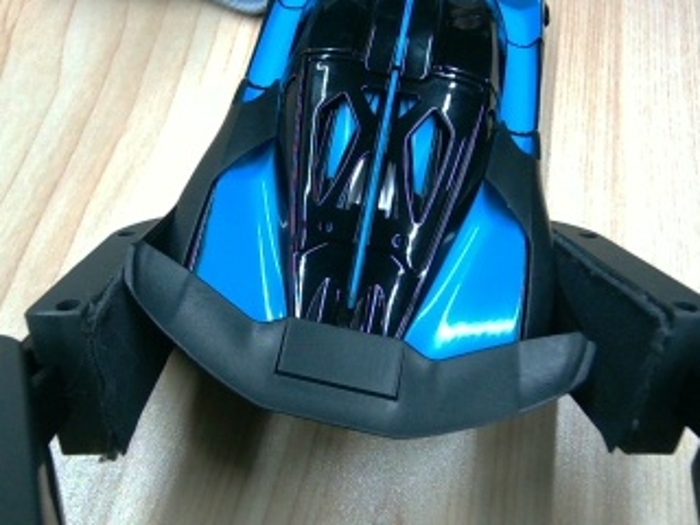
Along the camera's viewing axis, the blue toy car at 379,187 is 79 millimetres out.
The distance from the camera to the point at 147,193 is 113 millimetres.
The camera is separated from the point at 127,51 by 133 millimetres.
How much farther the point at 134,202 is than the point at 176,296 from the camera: 45 millimetres.
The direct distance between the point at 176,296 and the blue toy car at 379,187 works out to 37 millimetres.
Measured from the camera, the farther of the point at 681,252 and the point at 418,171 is the point at 681,252.
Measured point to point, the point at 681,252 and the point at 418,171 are 77 millimetres apart.
